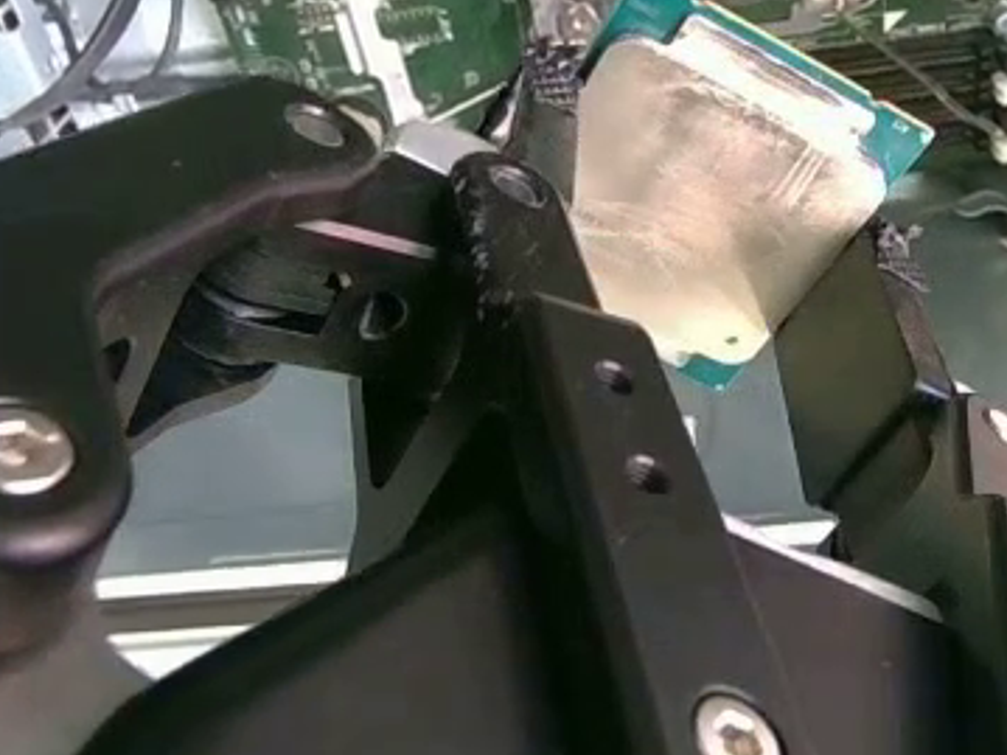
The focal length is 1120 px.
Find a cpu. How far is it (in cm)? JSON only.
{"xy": [730, 186], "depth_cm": 14.6}
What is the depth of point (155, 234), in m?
0.08
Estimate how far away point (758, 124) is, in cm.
14.1
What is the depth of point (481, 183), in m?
0.11
